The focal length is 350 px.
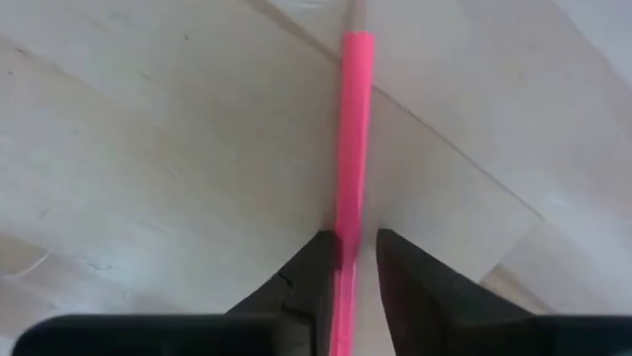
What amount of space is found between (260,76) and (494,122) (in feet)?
0.212

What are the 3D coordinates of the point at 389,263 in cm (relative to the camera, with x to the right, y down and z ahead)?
(1.9, 2.2, 8.9)

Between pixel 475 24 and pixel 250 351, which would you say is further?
pixel 475 24

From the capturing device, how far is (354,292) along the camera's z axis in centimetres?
10.6

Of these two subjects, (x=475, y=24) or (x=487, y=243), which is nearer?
(x=475, y=24)

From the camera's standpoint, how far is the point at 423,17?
8.5cm

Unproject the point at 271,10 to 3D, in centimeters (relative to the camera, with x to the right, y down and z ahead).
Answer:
(-1.0, -3.9, 8.2)

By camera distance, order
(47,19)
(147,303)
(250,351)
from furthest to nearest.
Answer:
(147,303)
(47,19)
(250,351)

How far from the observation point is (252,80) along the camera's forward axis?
0.285 feet

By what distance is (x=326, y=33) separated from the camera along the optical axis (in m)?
0.085

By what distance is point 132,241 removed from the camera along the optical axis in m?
0.098

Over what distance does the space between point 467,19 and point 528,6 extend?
0.016 meters

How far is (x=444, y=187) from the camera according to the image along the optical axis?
0.101 metres

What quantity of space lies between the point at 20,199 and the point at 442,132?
0.371 feet

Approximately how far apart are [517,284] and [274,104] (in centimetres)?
10.0

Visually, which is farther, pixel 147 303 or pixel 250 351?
pixel 147 303

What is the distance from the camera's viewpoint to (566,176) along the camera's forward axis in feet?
0.339

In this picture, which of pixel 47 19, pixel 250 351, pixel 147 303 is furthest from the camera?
pixel 147 303

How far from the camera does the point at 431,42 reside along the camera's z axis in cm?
8.7

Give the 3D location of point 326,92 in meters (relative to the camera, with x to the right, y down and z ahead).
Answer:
(0.003, -0.022, 0.089)

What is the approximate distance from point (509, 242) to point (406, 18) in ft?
0.249

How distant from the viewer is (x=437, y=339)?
0.063 m

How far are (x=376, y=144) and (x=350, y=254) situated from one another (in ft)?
0.110
